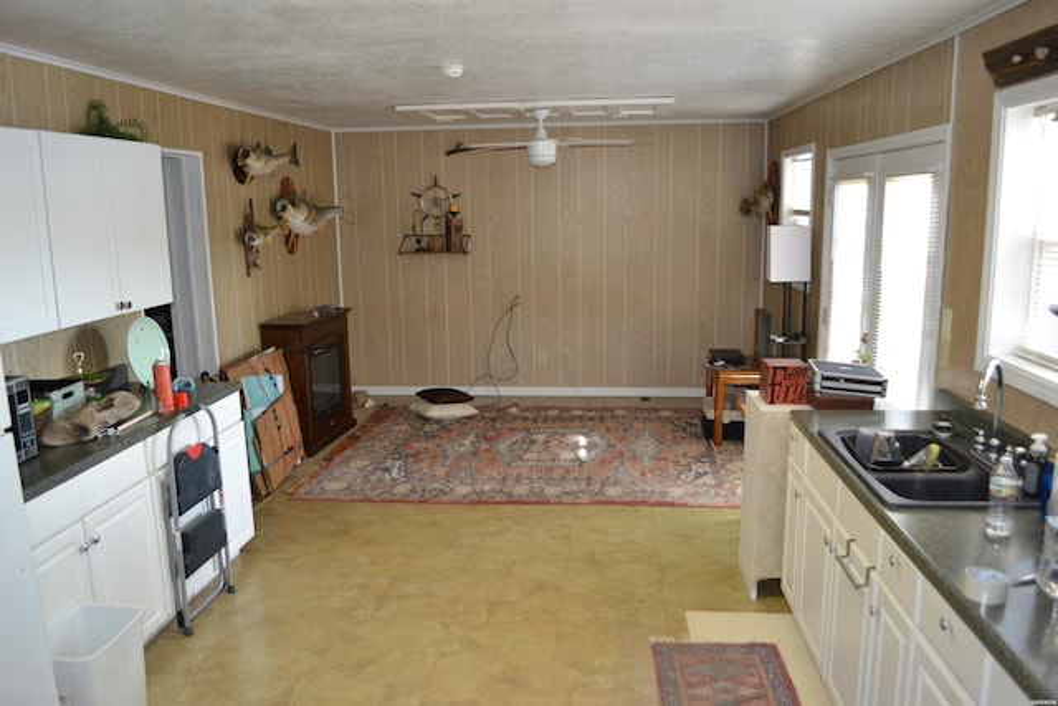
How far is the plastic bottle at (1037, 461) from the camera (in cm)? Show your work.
Endpoints: (1038, 432), (1035, 496)
Real size ≈ 18.2 cm
Size in the image = √((1038 − 1035)² + (496 − 432)²) = 64 px
Focal length ≈ 790 px
Distance = focal length × real size / size in the image = 790 × 18.2 / 64 = 224.7 cm
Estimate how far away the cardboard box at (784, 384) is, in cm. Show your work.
Endpoints: (759, 381), (808, 381)
Real size ≈ 21.0 cm
Size in the image = 808 − 759 = 49 px
Distance = focal length × real size / size in the image = 790 × 21.0 / 49 = 338.6 cm
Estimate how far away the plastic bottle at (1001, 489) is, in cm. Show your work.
Endpoints: (1011, 451), (993, 539)
Real size ≈ 24.0 cm
Size in the image = √((1011 − 993)² + (539 − 451)²) = 90 px
Distance = focal length × real size / size in the image = 790 × 24.0 / 90 = 210.7 cm
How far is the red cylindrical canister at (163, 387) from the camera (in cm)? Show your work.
Endpoints: (160, 360), (166, 415)
Real size ≈ 23.7 cm
Size in the image = √((166 − 160)² + (415 − 360)²) = 55 px
Distance = focal length × real size / size in the image = 790 × 23.7 / 55 = 340.4 cm
